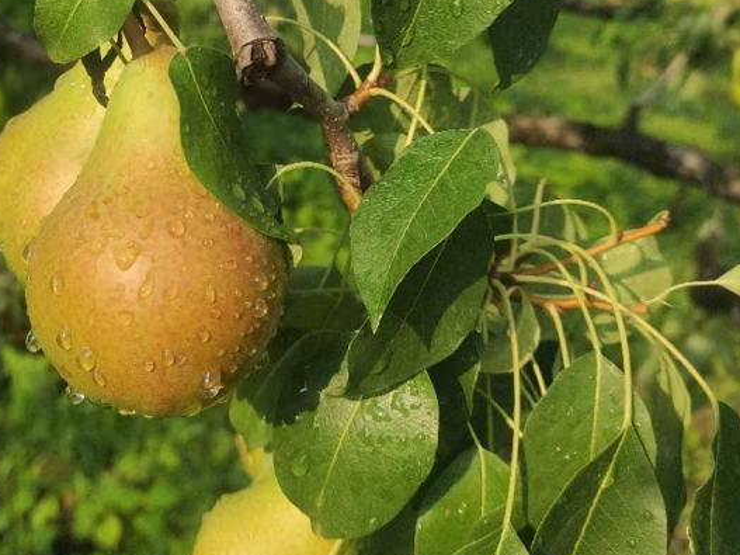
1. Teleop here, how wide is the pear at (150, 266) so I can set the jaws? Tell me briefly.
The real-world width of the pear at (150, 266) is close to 6.7 cm.
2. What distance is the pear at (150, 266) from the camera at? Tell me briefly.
The pear at (150, 266) lies at roughly 40.9 cm from the camera.
